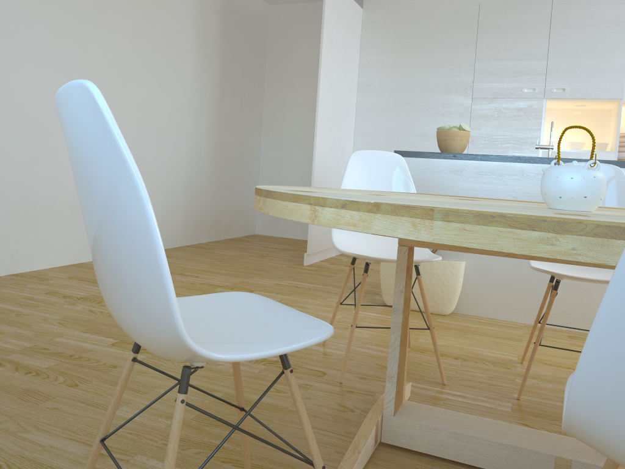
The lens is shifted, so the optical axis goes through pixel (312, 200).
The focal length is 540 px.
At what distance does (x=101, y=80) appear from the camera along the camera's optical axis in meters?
4.05

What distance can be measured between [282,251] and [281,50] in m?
2.49

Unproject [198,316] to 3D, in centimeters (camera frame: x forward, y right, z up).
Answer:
(117, -25, -25)

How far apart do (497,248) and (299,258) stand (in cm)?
396

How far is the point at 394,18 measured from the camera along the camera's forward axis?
516 centimetres

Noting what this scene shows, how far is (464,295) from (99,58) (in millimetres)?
3067

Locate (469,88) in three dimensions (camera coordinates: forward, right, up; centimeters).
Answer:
(491, 142, 101)

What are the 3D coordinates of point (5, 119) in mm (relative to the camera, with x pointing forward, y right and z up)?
(3352, -1903, 499)

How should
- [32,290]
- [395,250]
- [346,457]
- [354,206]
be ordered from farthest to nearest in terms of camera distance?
[32,290] → [395,250] → [346,457] → [354,206]

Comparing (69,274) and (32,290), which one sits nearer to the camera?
(32,290)

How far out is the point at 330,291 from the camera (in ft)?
11.8

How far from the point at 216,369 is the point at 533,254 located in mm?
1485

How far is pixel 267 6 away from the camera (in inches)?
247

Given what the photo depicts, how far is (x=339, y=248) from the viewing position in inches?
87.7

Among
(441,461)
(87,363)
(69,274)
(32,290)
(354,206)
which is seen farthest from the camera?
(69,274)

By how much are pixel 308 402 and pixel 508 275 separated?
173 cm

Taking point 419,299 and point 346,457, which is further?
point 419,299

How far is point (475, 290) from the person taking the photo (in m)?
3.19

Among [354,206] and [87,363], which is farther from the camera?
[87,363]

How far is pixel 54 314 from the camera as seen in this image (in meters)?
2.65

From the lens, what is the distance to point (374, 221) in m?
1.11

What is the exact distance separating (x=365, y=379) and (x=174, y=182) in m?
3.35

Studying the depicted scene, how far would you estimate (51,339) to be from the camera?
2.30m
